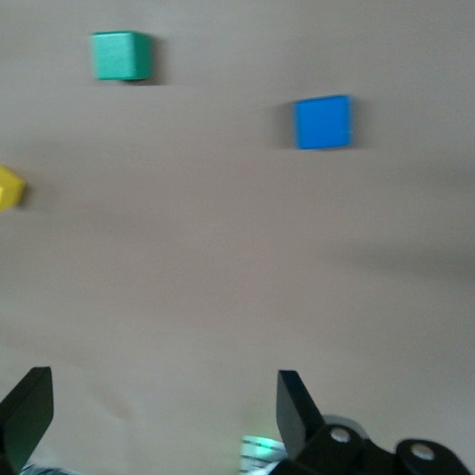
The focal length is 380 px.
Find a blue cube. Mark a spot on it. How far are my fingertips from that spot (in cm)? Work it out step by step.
Where the fingertips would meet: pixel (169, 378), depth ≈ 16.4 cm
Blue cube: pixel (322, 123), depth ≈ 39.2 cm
Forward = object depth - fingertip depth = 39.2 - 16.4 = 22.8 cm
Right of the fingertips ≈ 14.2 cm
Down from the fingertips ≈ -17.9 cm
Distance = √(forward² + right² + down²) = √(22.8² + 14.2² + (-17.9)²) = 32.3 cm
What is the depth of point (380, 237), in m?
0.462
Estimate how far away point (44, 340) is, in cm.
72.4
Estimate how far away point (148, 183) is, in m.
0.529
